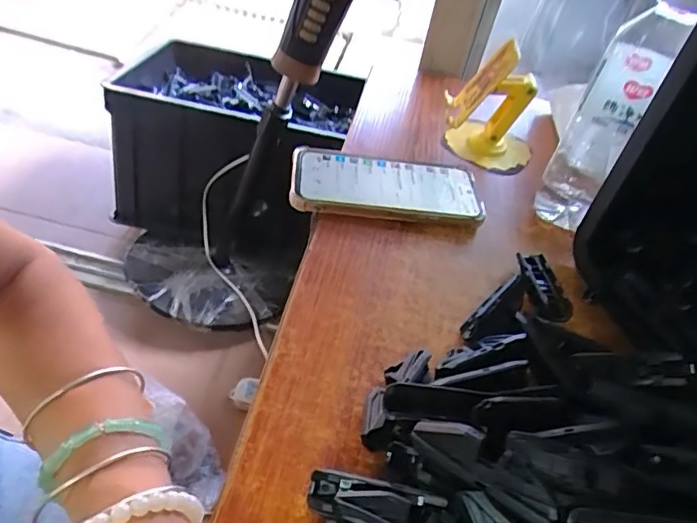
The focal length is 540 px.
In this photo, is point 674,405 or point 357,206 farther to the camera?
point 357,206

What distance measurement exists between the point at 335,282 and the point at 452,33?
0.42 metres

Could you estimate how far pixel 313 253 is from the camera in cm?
41.7

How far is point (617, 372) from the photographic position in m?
0.34

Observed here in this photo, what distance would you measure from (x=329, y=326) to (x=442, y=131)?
30.3 centimetres

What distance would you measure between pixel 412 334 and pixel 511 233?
16.1 centimetres

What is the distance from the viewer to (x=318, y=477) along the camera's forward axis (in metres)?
0.28

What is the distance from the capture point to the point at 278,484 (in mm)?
285

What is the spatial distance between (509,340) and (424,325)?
5.9cm

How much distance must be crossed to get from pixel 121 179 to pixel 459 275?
2.955ft

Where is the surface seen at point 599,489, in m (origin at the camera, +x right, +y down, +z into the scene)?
(0.119, 0.108, 0.256)

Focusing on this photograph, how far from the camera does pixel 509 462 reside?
256 mm

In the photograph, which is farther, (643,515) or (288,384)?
(288,384)

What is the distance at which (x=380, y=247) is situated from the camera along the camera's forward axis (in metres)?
0.43

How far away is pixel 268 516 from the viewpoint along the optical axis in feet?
0.90

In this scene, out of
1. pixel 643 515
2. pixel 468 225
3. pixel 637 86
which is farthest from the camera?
pixel 468 225

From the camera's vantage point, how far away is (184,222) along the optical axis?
1142mm

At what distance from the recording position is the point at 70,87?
1790 millimetres

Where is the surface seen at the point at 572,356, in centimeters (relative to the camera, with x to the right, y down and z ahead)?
(14.9, 6.3, 35.8)

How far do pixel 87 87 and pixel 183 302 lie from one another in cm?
114.6

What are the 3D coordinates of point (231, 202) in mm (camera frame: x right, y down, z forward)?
(-236, -119, 1087)

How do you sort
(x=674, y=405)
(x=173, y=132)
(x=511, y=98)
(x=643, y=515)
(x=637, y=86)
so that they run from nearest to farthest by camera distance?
(x=643, y=515) < (x=674, y=405) < (x=637, y=86) < (x=511, y=98) < (x=173, y=132)

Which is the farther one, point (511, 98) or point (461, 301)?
point (511, 98)
